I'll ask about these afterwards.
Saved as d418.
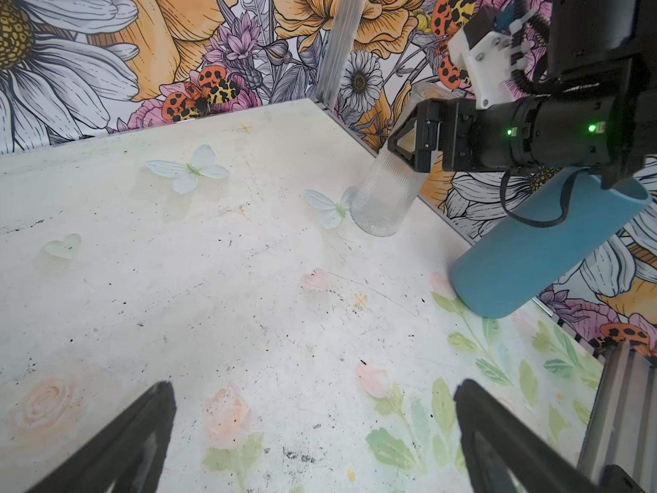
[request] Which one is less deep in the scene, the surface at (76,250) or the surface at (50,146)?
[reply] The surface at (76,250).
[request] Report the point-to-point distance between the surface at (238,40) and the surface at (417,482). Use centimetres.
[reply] ~64.0 centimeters.
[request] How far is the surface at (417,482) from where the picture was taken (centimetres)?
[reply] ~29.5 centimeters.
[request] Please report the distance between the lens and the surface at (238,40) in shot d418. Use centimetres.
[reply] ~49.2 centimeters.
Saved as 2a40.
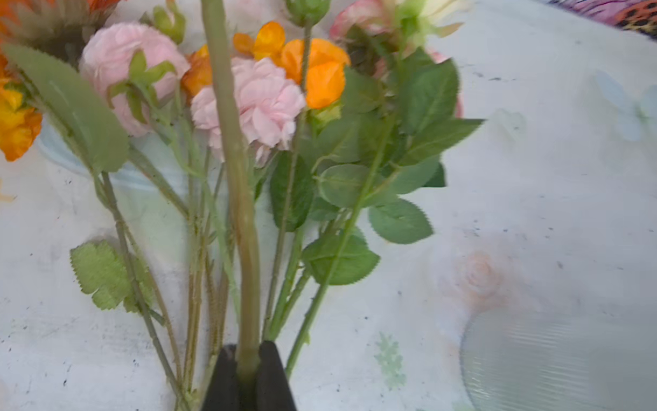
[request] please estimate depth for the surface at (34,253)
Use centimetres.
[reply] ~21.0 centimeters.
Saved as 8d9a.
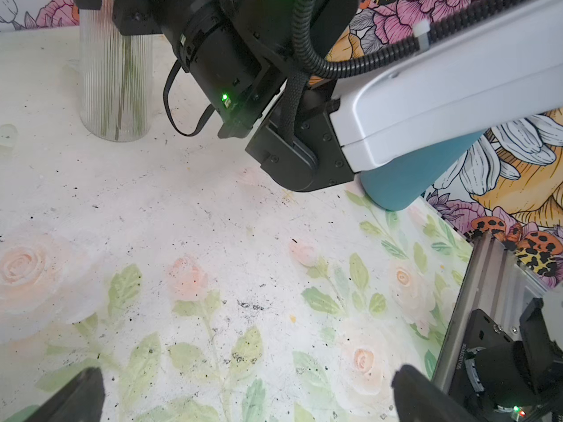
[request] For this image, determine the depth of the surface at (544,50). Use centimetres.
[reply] ~16.4 centimeters.
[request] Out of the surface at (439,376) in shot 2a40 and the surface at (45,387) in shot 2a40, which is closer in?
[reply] The surface at (45,387) in shot 2a40.
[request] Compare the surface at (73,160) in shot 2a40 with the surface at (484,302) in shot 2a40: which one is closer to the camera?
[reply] The surface at (73,160) in shot 2a40.
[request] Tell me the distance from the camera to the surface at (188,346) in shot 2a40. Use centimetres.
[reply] ~22.9 centimeters.
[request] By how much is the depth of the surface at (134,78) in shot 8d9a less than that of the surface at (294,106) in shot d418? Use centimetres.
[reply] 29.8 centimeters.
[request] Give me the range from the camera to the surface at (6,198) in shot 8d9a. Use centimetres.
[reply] ~27.4 centimeters.
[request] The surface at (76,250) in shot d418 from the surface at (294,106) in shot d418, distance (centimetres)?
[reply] ~47.6 centimeters.
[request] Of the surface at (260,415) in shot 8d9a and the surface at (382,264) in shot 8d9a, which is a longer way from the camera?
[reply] The surface at (382,264) in shot 8d9a.
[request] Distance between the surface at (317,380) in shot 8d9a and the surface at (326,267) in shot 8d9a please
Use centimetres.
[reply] ~13.4 centimeters.
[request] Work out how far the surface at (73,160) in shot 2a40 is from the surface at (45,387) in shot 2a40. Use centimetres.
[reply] ~13.8 centimeters.
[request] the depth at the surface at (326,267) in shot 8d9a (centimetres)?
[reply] ~41.0 centimeters.
